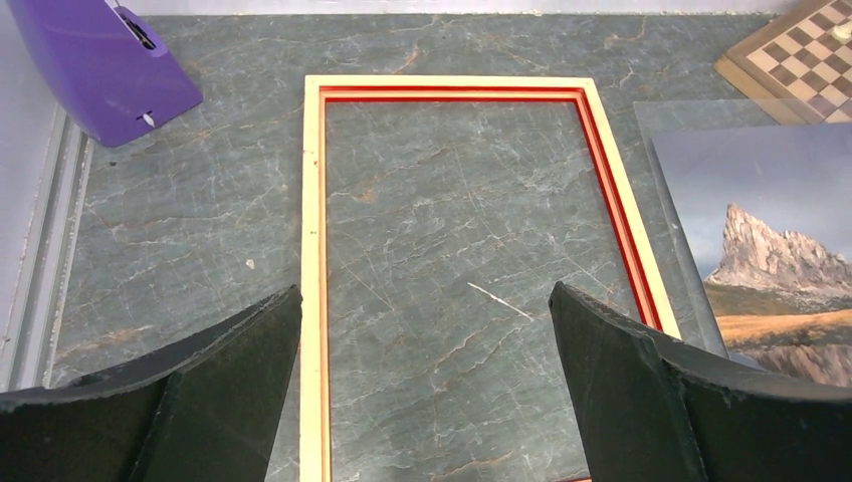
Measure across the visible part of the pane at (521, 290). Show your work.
Real span: about 29.0 cm
Edges: (328, 292), (629, 290)
Span in pixels = sqrt((629 - 328)^2 + (292 - 290)^2) = 301 px
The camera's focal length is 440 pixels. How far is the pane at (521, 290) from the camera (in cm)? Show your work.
Depth = focal length * real span / span in pixels = 440 * 29.0 / 301 = 42.4 cm
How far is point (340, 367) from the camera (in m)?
0.367
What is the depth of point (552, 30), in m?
0.577
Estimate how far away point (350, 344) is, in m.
0.375
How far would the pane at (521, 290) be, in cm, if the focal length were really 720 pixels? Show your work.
Depth = focal length * real span / span in pixels = 720 * 29.0 / 301 = 69.4 cm
